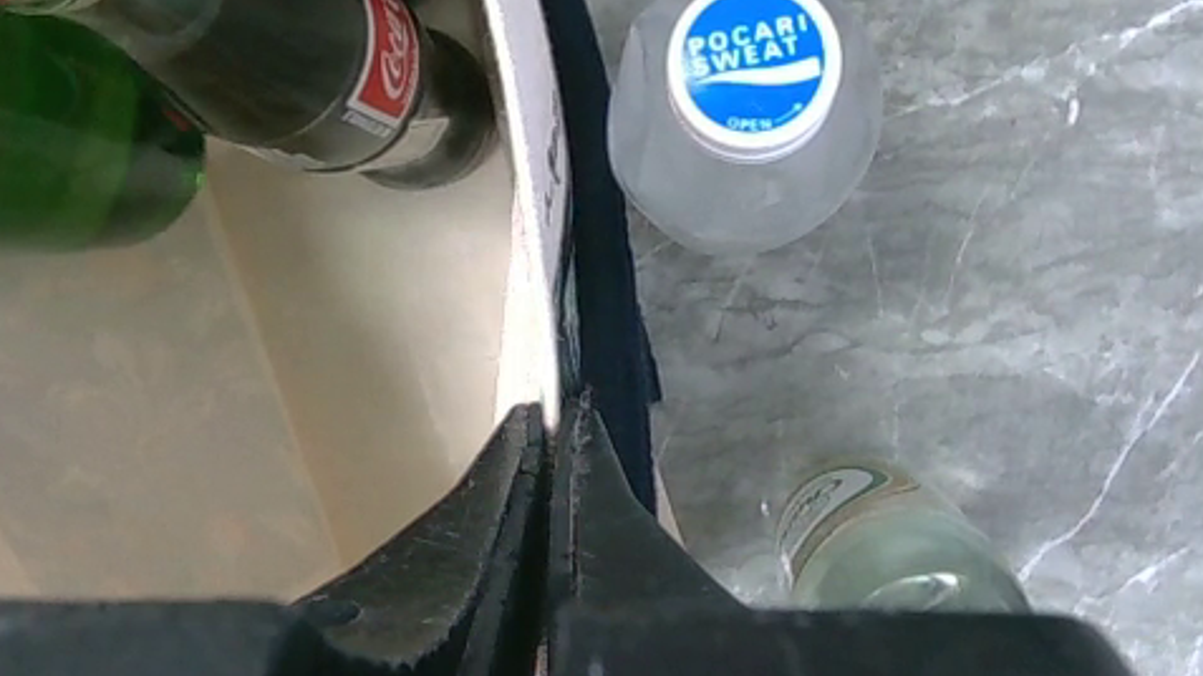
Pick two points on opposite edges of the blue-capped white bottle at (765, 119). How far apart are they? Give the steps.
True size ≈ 5.8 cm
Edge pixels: (616, 82), (873, 147)
Size in the image = √((873 − 616)² + (147 − 82)²) = 265 px
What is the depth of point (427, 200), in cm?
38.4
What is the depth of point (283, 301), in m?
0.393
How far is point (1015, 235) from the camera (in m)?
0.363
